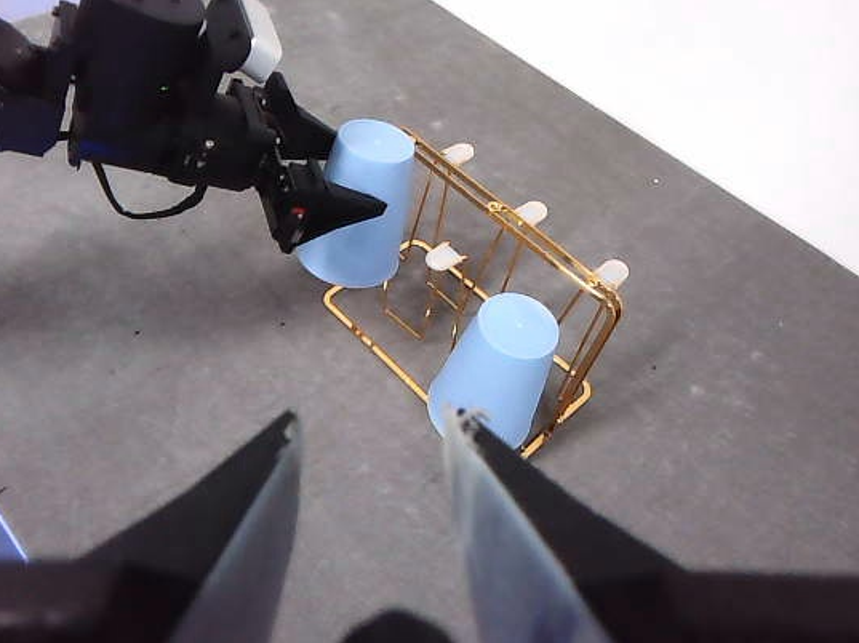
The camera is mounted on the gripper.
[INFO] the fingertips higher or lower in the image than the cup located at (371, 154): Lower.
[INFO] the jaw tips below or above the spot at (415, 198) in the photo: Below.
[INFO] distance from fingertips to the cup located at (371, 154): 356 mm.
